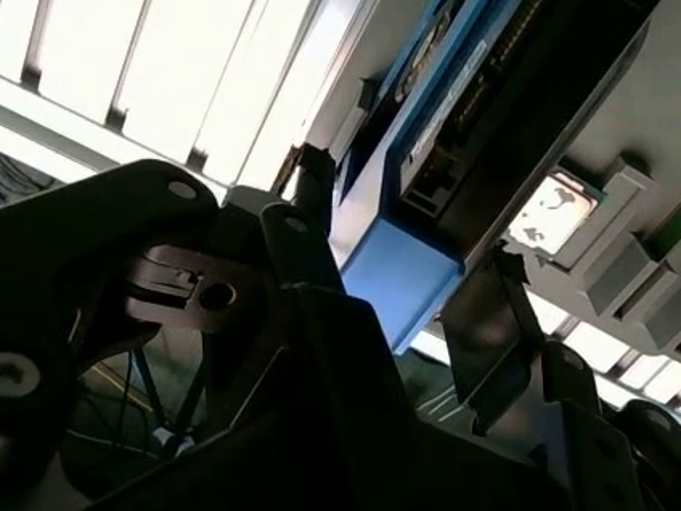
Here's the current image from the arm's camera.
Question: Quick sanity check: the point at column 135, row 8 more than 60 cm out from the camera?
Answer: no

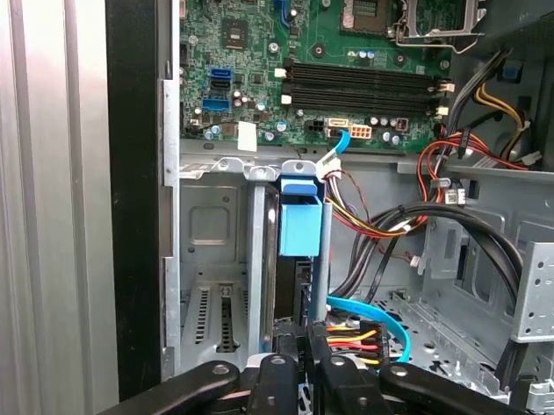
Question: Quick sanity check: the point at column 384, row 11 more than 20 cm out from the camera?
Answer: yes

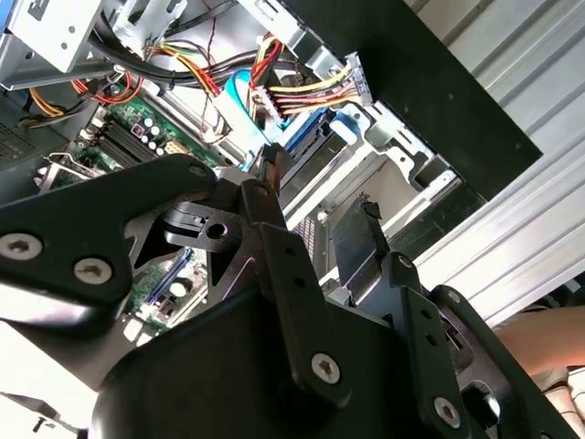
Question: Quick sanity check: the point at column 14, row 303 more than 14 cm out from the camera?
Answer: no

